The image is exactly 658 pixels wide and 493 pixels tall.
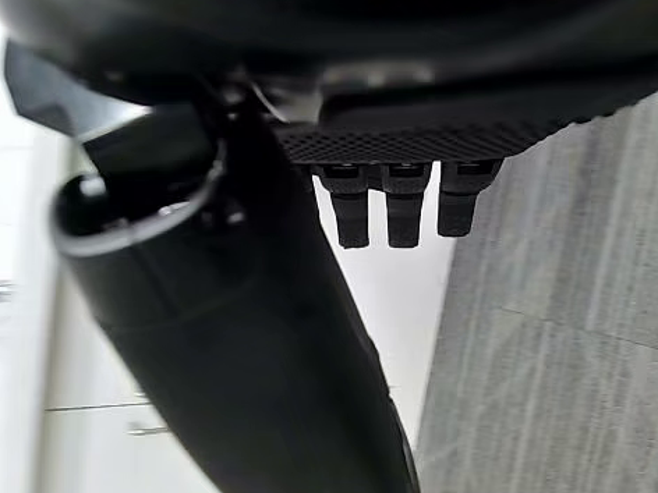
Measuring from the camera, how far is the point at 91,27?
0.048 metres

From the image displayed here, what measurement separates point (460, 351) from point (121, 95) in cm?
90.1

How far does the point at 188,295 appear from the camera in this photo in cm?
4.9

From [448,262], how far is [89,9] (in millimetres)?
927

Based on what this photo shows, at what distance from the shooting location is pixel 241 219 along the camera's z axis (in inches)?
1.89

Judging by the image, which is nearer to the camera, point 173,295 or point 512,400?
point 173,295

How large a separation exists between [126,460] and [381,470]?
28.93 inches

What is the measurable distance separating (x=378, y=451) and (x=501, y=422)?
2.659ft

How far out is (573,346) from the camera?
64.8 centimetres

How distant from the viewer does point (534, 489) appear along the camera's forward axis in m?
0.663

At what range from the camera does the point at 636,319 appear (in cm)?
57.1

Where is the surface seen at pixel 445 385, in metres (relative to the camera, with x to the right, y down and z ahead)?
(0.254, 0.307, 0.887)

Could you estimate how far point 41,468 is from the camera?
23.94 inches

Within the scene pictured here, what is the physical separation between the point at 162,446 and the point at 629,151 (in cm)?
87.0

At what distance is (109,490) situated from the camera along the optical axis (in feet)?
2.134

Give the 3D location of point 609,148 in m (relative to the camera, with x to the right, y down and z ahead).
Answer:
(0.454, -0.160, 0.652)

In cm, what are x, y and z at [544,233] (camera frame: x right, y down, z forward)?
(39.0, -2.4, 73.3)

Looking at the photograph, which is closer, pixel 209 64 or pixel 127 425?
pixel 209 64

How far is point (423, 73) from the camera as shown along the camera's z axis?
49mm

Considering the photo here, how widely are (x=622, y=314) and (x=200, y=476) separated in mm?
732

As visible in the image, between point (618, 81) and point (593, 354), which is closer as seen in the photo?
point (618, 81)
